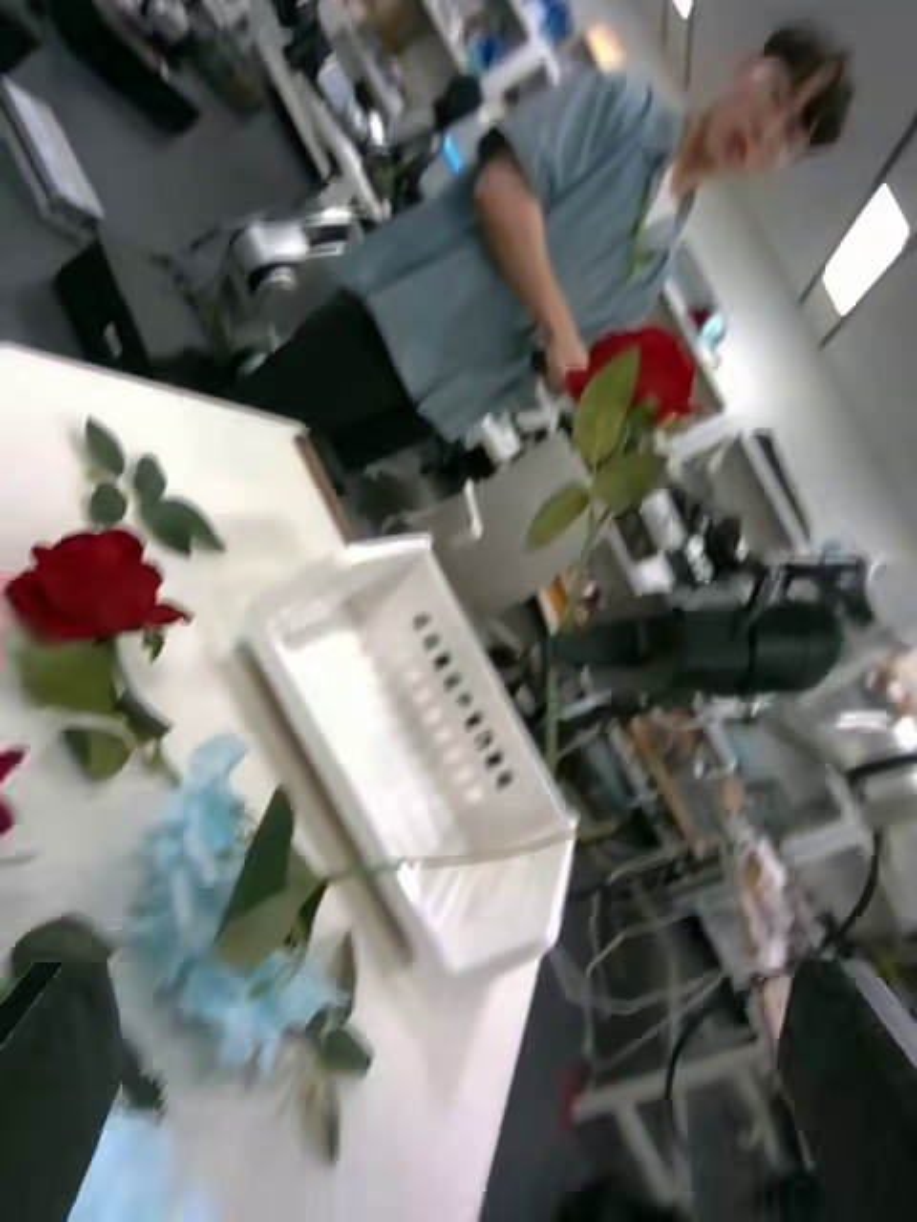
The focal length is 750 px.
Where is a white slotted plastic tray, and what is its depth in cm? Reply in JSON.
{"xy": [394, 736], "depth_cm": 78.5}
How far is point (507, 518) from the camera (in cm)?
226.0
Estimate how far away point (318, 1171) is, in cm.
43.9
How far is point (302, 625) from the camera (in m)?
0.704
